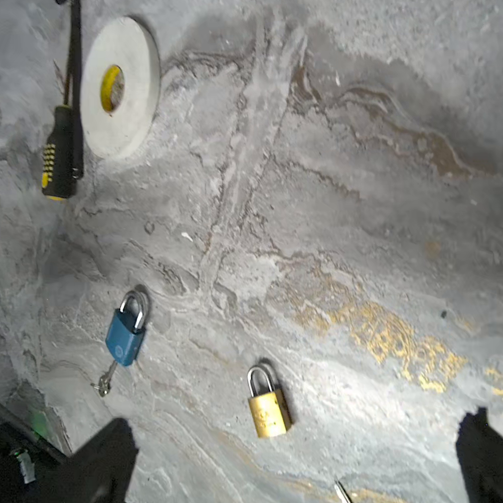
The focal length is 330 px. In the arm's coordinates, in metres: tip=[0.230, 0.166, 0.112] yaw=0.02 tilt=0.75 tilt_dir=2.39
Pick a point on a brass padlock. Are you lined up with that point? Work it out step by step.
Brass padlock: at (268, 407)
Spot straight below the gripper: (398, 350)
Offset right in the picture ≈ -0.081 m
Offset up in the picture ≈ -0.043 m
Picture right, in the arm's axes = (cos(yaw), sin(yaw)) = (cos(0.02), sin(0.02)) = (1.000, 0.020)
Picture up, in the arm's axes = (-sin(yaw), cos(yaw)) = (-0.020, 1.000)
Move = offset right * picture right + offset up * picture up = -0.081 * (1.000, 0.020) + (-0.043) * (-0.020, 1.000) = (-0.080, -0.045) m
New position = tip + move = (0.230, 0.166) + (-0.080, -0.045) = (0.150, 0.121) m
Distance to move = sqrt((-0.080)^2 + (-0.045)^2) = 0.092 m
Lined up (within 0.02 m)? 0.092 >= 0.02, so no
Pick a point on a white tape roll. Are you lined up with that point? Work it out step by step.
White tape roll: at (121, 68)
Spot straight below the gripper: (398, 350)
Offset right in the picture ≈ -0.242 m
Offset up in the picture ≈ 0.208 m
Picture right, in the arm's axes = (cos(yaw), sin(yaw)) = (cos(0.02), sin(0.02)) = (1.000, 0.020)
Picture up, in the arm's axes = (-sin(yaw), cos(yaw)) = (-0.020, 1.000)
Move = offset right * picture right + offset up * picture up = -0.242 * (1.000, 0.020) + 0.208 * (-0.020, 1.000) = (-0.246, 0.203) m
New position = tip + move = (0.230, 0.166) + (-0.246, 0.203) = (-0.016, 0.369) m
Distance to move = sqrt((-0.246)^2 + 0.203^2) = 0.319 m
Lined up (within 0.02 m)? 0.319 >= 0.02, so no
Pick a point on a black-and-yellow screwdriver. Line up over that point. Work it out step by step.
Black-and-yellow screwdriver: at (62, 174)
Spot straight below the gripper: (398, 350)
Offset right in the picture ≈ -0.343 m
Offset up in the picture ≈ 0.130 m
Picture right, in the arm's axes = (cos(yaw), sin(yaw)) = (cos(0.02), sin(0.02)) = (1.000, 0.020)
Picture up, in the arm's axes = (-sin(yaw), cos(yaw)) = (-0.020, 1.000)
Move = offset right * picture right + offset up * picture up = -0.343 * (1.000, 0.020) + 0.130 * (-0.020, 1.000) = (-0.346, 0.123) m
New position = tip + move = (0.230, 0.166) + (-0.346, 0.123) = (-0.116, 0.289) m
Distance to move = sqrt((-0.346)^2 + 0.123^2) = 0.367 m
Lined up already (within 0.02 m)? 0.367 >= 0.02, so no
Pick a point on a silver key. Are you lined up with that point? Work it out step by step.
Silver key: at (101, 386)
Spot straight below the gripper: (398, 350)
Offset right in the picture ≈ -0.301 m
Offset up in the picture ≈ -0.075 m
Picture right, in the arm's axes = (cos(yaw), sin(yaw)) = (cos(0.02), sin(0.02)) = (1.000, 0.020)
Picture up, in the arm's axes = (-sin(yaw), cos(yaw)) = (-0.020, 1.000)
Move = offset right * picture right + offset up * picture up = -0.301 * (1.000, 0.020) + (-0.075) * (-0.020, 1.000) = (-0.299, -0.081) m
New position = tip + move = (0.230, 0.166) + (-0.299, -0.081) = (-0.069, 0.085) m
Distance to move = sqrt((-0.299)^2 + (-0.081)^2) = 0.310 m
Lined up (within 0.02 m)? 0.310 >= 0.02, so no
